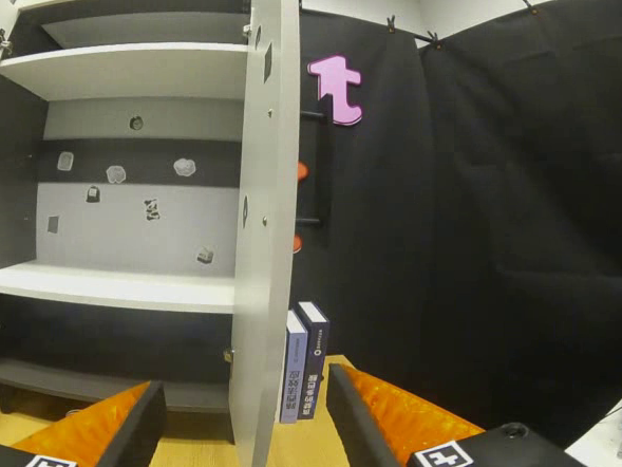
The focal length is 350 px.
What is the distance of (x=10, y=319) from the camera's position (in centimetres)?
43.4

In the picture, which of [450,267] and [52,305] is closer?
[52,305]

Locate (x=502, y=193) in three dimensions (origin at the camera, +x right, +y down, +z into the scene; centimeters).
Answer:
(57.4, -12.9, 87.2)

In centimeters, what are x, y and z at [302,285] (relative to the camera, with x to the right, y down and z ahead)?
(-2.1, 16.8, 94.4)

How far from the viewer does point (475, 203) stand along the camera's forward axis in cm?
94.1

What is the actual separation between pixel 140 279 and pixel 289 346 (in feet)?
1.011

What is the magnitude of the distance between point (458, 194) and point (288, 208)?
2.984 feet

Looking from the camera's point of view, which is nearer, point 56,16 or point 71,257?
point 56,16

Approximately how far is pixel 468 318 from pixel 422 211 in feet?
1.317

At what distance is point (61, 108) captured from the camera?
0.554 meters

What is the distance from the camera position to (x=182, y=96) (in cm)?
65.1

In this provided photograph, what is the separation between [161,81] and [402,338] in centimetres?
106.5

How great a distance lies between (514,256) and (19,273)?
1.166m

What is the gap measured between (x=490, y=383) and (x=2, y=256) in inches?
50.23

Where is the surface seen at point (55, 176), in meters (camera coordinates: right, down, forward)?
(-0.550, -0.147, 0.570)

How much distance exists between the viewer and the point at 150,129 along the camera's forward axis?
639 mm

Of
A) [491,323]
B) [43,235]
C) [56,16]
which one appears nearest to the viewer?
[56,16]

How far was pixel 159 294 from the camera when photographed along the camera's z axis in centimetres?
44.9

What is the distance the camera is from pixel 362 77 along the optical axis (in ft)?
3.232

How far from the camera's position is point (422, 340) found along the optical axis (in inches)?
41.04

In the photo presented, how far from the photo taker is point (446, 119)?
1.017m

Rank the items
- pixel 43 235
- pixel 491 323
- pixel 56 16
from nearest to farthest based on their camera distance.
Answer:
pixel 56 16 < pixel 43 235 < pixel 491 323

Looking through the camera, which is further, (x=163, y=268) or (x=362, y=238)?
(x=362, y=238)
